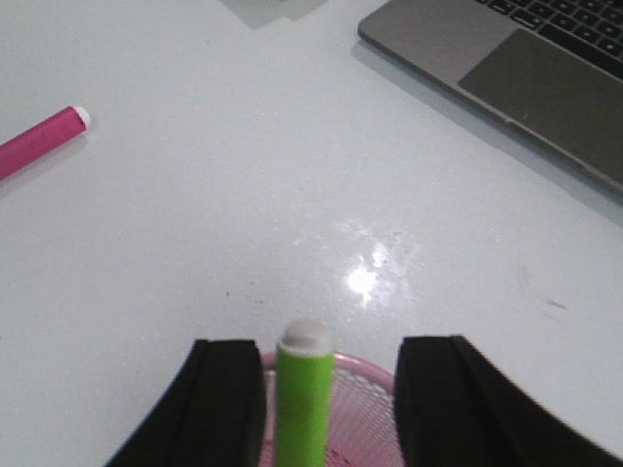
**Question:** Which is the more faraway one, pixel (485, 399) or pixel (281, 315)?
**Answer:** pixel (281, 315)

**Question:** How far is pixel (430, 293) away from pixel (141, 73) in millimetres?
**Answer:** 229 mm

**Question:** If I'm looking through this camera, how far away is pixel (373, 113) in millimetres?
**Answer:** 365 mm

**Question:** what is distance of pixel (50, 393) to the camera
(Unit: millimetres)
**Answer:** 253 mm

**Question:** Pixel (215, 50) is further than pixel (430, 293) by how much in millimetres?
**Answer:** 87 mm

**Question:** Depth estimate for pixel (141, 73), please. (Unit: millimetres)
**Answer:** 366 mm

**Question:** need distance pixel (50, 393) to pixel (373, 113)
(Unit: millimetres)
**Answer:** 242 mm

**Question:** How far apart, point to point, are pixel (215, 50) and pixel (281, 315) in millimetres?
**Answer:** 200 mm

